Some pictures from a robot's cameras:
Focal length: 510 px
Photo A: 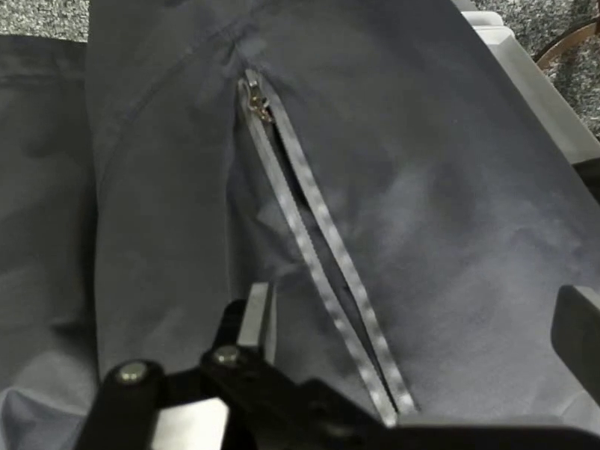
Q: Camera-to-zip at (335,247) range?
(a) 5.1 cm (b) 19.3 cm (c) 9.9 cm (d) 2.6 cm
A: (b) 19.3 cm
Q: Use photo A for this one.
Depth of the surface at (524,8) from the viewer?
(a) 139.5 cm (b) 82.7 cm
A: (b) 82.7 cm
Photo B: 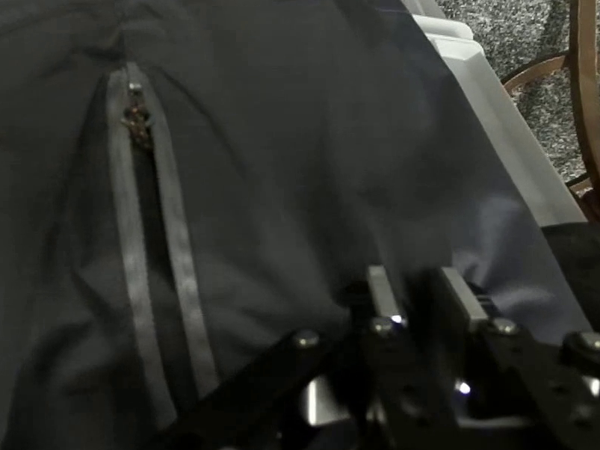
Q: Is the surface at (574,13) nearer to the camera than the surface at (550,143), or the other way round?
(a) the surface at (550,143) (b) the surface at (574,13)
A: (b) the surface at (574,13)
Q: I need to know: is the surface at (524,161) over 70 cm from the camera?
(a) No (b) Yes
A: (a) No
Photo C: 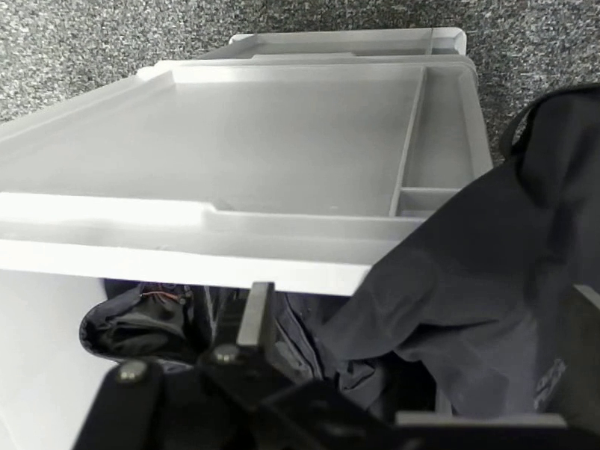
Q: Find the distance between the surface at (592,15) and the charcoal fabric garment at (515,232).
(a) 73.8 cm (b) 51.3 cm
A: (a) 73.8 cm
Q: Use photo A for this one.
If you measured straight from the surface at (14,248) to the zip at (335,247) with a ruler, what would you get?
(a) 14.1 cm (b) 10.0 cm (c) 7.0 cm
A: (a) 14.1 cm
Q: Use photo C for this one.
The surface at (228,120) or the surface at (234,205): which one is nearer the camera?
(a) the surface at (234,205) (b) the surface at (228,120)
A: (a) the surface at (234,205)
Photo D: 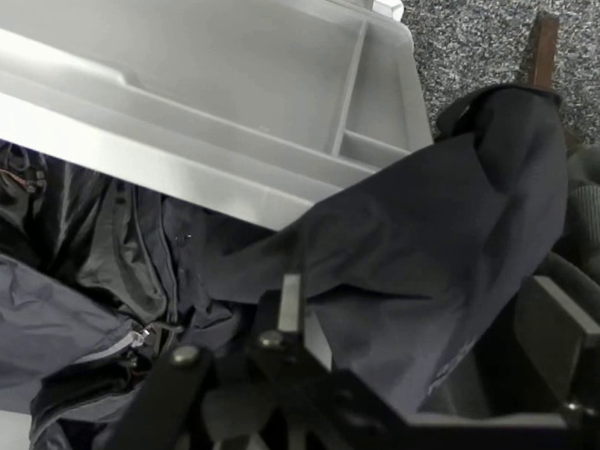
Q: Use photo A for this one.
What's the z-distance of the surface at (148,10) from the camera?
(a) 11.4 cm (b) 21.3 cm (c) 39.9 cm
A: (b) 21.3 cm
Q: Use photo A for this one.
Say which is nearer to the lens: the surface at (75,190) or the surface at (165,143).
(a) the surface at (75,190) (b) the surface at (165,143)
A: (b) the surface at (165,143)
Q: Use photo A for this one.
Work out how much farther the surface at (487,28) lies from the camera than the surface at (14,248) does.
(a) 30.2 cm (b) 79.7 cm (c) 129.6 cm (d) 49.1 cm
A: (a) 30.2 cm
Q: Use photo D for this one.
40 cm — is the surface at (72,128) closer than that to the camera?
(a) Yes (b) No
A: (a) Yes
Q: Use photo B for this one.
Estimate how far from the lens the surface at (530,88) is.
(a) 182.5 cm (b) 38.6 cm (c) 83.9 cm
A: (c) 83.9 cm
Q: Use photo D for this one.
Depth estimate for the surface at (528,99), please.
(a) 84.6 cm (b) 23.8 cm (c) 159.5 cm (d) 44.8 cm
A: (b) 23.8 cm
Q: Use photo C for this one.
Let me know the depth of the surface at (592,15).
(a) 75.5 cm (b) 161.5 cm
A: (a) 75.5 cm
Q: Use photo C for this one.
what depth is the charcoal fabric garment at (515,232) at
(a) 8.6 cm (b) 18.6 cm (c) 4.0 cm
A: (b) 18.6 cm
